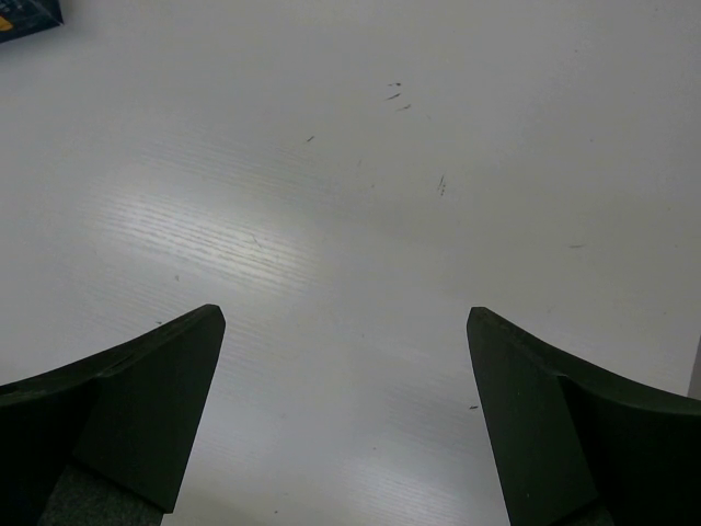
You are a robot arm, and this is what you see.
> Estimate the distance between the camera and the point at (159,138). (Unit: mm) Leave out the unit.
364
> Estimate the distance between the camera and the point at (662,42). (Unit: mm) Leave out the unit.
364
> Estimate the distance between the camera and the point at (390,391). (Unit: mm) Leave out the unit.
338
> Estimate the distance between the camera and the point at (60,338). (Unit: mm) Leave out the unit.
347
> Estimate the distance between the camera and the point at (251,363). (Unit: mm) Leave out the unit.
342
